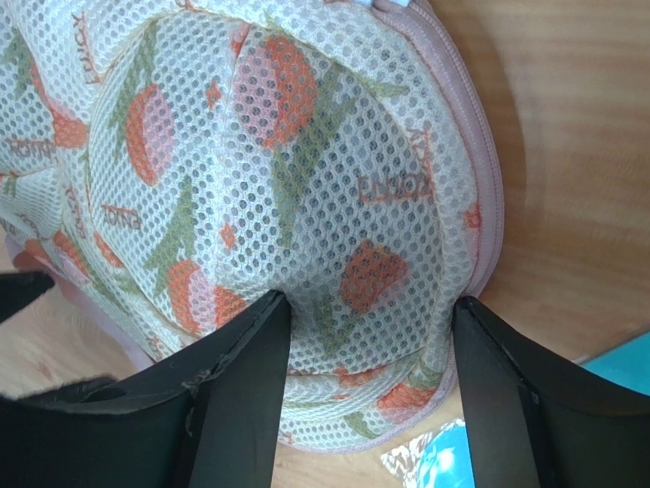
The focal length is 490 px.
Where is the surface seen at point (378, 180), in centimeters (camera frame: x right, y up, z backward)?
(1.4, 1.6, -12.1)

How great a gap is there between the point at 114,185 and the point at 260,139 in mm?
60

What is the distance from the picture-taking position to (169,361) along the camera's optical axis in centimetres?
9.6

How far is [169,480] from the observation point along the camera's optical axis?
0.211 feet

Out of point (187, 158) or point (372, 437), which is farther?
point (372, 437)

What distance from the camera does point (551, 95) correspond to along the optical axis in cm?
12.2

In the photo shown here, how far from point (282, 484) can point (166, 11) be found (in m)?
0.209

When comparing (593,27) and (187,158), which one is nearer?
(593,27)

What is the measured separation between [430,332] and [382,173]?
48 mm

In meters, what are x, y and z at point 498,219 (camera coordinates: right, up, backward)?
(0.048, 0.007, -0.130)

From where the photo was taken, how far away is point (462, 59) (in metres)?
0.133

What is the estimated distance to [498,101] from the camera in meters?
0.131

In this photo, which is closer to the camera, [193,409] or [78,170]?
[193,409]

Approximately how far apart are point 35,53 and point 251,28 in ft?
0.307

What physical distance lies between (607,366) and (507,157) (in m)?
0.067

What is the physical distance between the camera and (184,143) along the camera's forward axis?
0.136 m

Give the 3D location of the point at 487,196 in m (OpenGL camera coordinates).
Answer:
(0.043, 0.012, -0.124)

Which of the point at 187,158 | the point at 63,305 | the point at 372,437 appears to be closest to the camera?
the point at 187,158

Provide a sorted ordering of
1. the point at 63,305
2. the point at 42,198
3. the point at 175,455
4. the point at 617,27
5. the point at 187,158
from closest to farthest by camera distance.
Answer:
the point at 175,455
the point at 617,27
the point at 187,158
the point at 42,198
the point at 63,305

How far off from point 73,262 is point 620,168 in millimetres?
210

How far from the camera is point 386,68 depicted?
0.114 metres

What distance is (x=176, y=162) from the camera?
139 millimetres

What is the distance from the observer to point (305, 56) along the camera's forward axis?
11.8 centimetres
